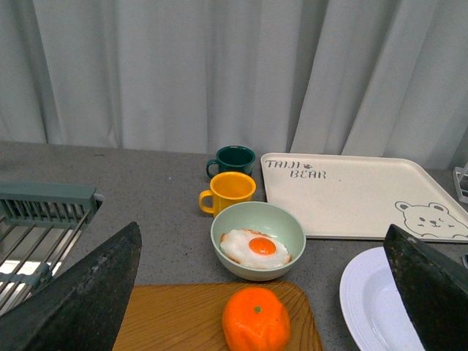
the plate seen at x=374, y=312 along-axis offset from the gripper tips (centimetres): 15.5
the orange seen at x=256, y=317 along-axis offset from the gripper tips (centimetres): 10.7
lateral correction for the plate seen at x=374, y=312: right
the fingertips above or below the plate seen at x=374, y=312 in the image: above
